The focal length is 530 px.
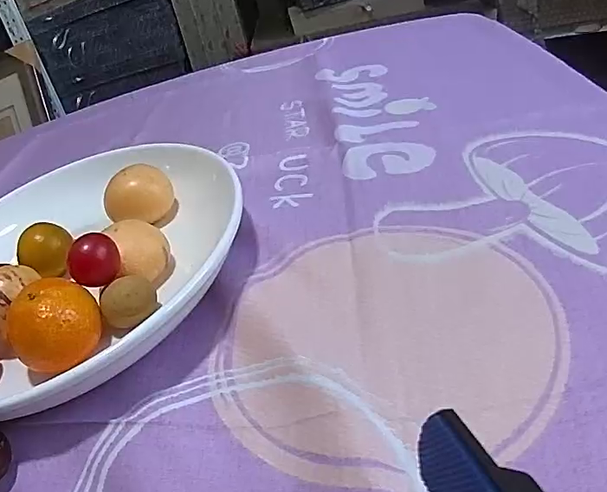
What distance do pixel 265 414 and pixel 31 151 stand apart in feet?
1.759

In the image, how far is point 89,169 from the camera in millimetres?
390

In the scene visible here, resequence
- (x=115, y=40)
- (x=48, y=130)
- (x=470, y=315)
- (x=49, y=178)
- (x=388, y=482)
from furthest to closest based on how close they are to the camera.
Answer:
(x=115, y=40)
(x=48, y=130)
(x=49, y=178)
(x=470, y=315)
(x=388, y=482)

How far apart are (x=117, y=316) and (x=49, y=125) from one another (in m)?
0.543

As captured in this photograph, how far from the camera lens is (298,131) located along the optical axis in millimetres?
431

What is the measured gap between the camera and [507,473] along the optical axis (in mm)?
86

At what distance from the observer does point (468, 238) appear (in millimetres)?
274

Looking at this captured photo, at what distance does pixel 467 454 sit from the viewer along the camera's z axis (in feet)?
0.305

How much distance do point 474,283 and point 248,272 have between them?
0.121m

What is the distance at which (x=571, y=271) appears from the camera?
23.6cm

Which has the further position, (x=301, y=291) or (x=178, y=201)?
(x=178, y=201)

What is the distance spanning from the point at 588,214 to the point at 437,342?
0.126 m

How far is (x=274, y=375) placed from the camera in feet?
0.739

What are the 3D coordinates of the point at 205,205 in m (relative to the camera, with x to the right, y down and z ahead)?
(-0.060, -0.025, 0.325)

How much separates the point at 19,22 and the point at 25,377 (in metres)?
1.347

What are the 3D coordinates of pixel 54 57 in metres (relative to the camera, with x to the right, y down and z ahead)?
(-0.660, -0.532, 1.282)

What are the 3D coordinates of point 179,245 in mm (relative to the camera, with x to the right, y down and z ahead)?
(-74, -1, 312)

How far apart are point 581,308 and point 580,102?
0.766 ft

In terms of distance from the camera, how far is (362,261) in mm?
277

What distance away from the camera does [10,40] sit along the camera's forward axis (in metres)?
1.223

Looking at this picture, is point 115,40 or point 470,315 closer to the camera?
point 470,315

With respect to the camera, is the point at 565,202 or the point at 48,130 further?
the point at 48,130

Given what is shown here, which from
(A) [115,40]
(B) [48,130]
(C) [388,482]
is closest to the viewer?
(C) [388,482]
